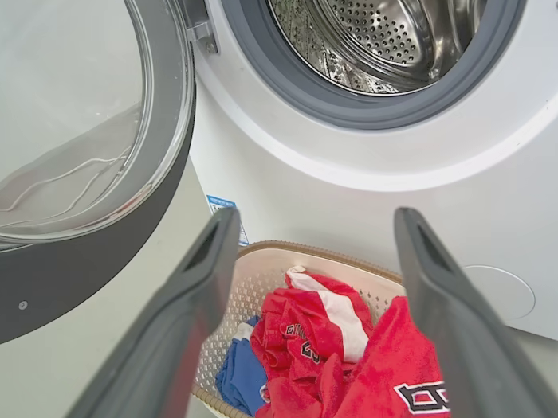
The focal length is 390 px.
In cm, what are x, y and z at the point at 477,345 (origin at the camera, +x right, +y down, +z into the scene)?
(3.6, 2.5, 6.9)

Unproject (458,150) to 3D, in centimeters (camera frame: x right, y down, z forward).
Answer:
(20.7, -6.8, 43.5)

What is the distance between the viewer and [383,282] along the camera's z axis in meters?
0.52

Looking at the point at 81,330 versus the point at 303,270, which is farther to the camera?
the point at 81,330

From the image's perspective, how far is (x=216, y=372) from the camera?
22.11 inches

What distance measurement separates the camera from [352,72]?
78.8cm

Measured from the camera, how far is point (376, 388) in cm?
36.2

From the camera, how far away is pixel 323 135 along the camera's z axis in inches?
20.74

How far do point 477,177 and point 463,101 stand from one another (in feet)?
0.29

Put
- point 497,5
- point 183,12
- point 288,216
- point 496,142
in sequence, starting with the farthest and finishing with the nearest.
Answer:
point 288,216, point 183,12, point 496,142, point 497,5

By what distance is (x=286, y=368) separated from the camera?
50.4cm

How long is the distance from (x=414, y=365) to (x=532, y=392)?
0.33m

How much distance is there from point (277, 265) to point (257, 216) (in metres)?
0.12

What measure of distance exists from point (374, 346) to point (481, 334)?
14.33 inches

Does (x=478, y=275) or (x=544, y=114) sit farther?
(x=478, y=275)

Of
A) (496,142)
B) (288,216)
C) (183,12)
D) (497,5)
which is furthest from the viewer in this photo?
(288,216)

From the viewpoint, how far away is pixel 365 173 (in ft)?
1.72

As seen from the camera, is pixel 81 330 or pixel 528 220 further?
pixel 81 330

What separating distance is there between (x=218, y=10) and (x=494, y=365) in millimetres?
530

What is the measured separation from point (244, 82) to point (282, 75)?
0.06 metres

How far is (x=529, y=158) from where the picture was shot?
0.38m

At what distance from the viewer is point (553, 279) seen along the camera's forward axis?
17.99 inches

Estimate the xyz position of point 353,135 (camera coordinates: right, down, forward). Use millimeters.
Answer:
(97, -96, 501)
